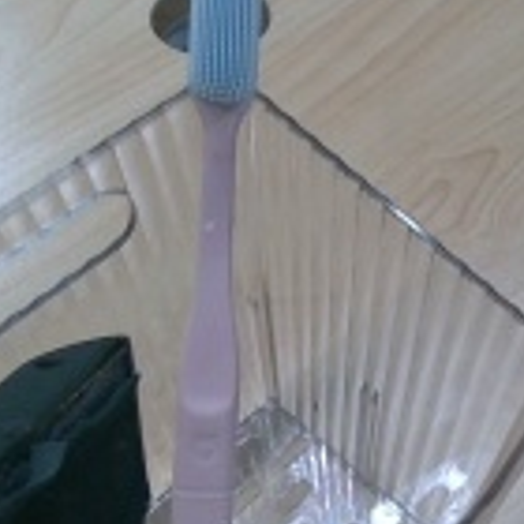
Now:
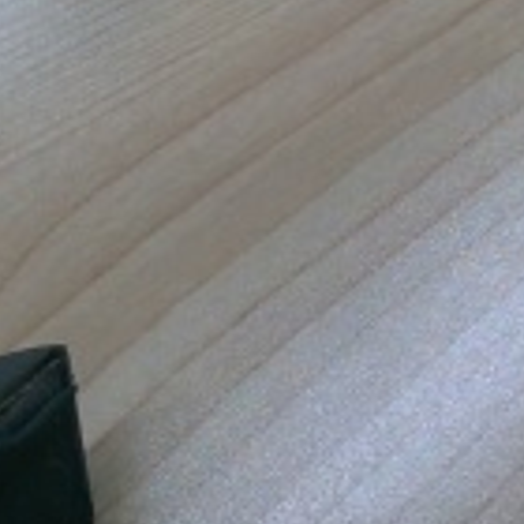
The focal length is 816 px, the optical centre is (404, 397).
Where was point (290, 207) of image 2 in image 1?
out of view
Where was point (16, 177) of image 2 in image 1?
out of view
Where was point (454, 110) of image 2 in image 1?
out of view
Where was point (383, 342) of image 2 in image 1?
out of view
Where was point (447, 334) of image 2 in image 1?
out of view
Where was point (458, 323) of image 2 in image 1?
out of view
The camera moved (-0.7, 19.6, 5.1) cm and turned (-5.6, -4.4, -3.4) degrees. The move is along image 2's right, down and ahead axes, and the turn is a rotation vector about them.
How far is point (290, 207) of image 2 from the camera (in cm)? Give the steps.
Match in image 1: out of view, so can't triangulate
Estimated depth: about 12.0 cm
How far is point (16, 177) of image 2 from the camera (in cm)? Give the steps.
Match in image 1: out of view, so can't triangulate
Estimated depth: about 12.0 cm
